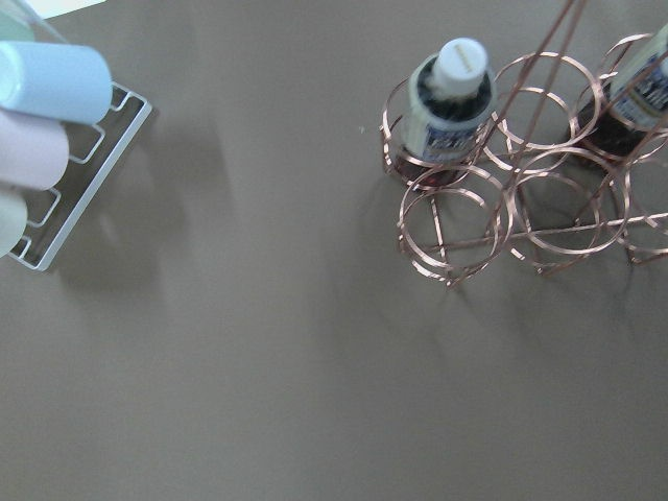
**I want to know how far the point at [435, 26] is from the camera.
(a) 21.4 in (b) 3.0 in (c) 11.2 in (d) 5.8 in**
a

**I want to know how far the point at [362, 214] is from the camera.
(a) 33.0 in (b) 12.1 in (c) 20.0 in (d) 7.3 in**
c

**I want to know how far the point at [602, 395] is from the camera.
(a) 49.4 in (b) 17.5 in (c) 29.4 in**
b

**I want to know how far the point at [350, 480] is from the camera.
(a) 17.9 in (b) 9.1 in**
a

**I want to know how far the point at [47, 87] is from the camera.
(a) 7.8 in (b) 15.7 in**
b

